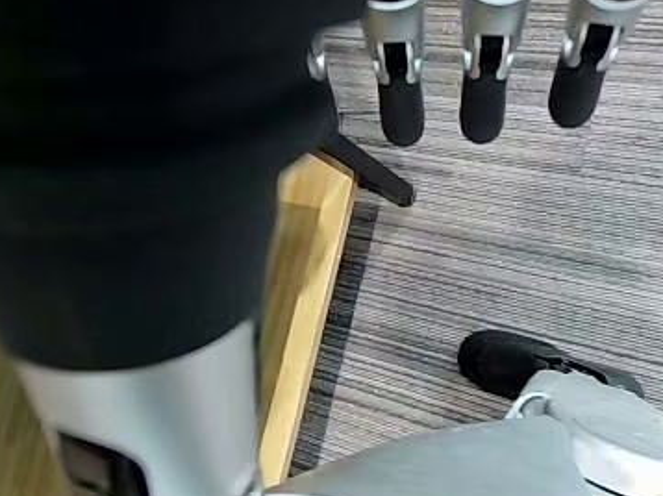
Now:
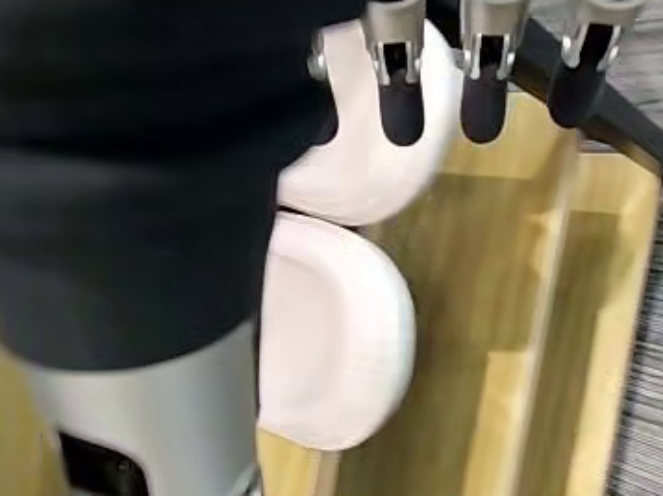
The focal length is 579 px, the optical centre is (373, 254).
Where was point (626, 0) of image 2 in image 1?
on the gripper
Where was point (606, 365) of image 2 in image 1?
[302, 346]
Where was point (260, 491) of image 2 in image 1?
on the gripper
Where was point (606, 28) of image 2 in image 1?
on the gripper
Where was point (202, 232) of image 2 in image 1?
on the gripper
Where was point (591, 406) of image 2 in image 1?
[286, 385]
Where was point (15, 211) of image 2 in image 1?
on the gripper
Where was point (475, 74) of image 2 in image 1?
on the gripper
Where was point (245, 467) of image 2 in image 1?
on the gripper
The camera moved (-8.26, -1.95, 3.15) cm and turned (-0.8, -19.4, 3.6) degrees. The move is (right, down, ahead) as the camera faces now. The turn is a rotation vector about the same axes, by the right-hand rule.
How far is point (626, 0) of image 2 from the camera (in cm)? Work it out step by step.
In image 1: it moves with the camera, so can't triangulate
Depth: about 12.8 cm
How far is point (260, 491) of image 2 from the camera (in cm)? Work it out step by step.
In image 1: it moves with the camera, so can't triangulate
Depth: about 7.7 cm
